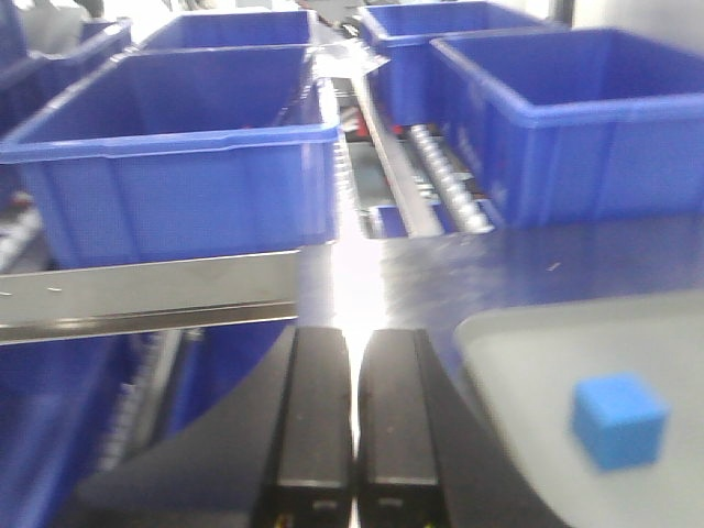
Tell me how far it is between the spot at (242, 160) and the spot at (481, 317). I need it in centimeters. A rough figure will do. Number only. 30
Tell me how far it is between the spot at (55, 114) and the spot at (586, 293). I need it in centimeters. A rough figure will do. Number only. 62
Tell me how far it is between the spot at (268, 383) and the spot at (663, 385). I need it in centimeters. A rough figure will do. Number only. 36
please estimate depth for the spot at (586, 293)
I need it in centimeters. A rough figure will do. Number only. 49
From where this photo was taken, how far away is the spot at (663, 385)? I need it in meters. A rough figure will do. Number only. 0.36
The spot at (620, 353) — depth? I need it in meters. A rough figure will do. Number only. 0.40
